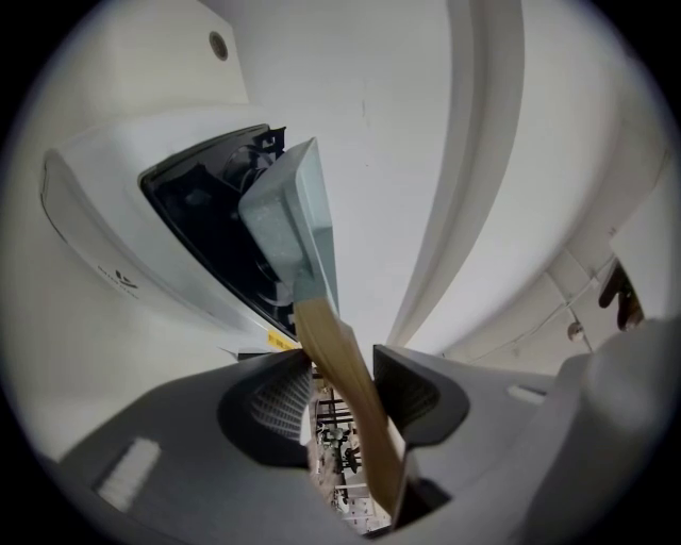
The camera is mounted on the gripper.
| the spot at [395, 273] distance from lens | 0.95 m |
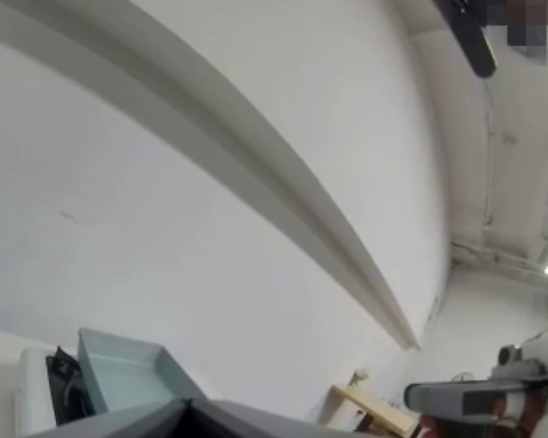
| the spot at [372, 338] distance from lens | 2.23 m |
